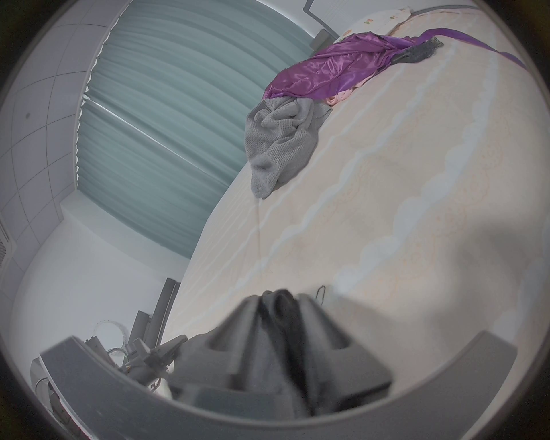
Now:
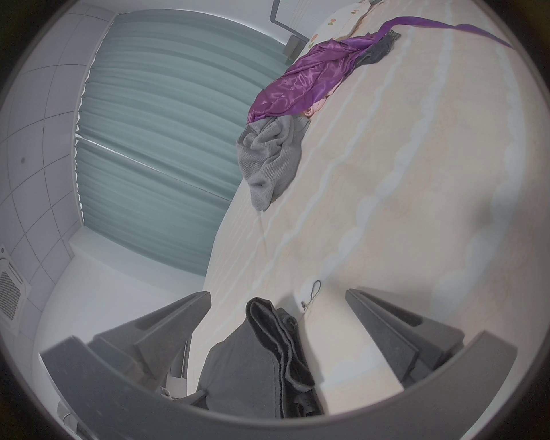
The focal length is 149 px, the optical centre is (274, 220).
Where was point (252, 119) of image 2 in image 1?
[268, 96]
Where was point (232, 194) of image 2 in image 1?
[231, 178]
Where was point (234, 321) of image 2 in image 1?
[210, 318]
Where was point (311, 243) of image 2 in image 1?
[322, 246]
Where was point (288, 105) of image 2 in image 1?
[311, 88]
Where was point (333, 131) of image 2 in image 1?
[361, 120]
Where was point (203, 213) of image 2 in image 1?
[199, 194]
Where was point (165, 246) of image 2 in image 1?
[156, 222]
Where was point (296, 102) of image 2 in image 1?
[319, 87]
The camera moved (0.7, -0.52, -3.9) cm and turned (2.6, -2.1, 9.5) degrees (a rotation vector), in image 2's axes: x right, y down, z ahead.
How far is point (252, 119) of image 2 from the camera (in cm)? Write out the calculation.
In image 1: (268, 96)
Lens distortion: too large to triangulate
Depth ≈ 31.6 cm
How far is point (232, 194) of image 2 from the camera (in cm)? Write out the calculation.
In image 1: (231, 178)
Lens distortion: small
Corrected for the turn = (231, 178) rotated by (-2.6, 2.1, -9.5) degrees = (232, 193)
Disparity in y = 193 − 194 = -1 px, too small to triangulate
Depth ≈ 164.2 cm
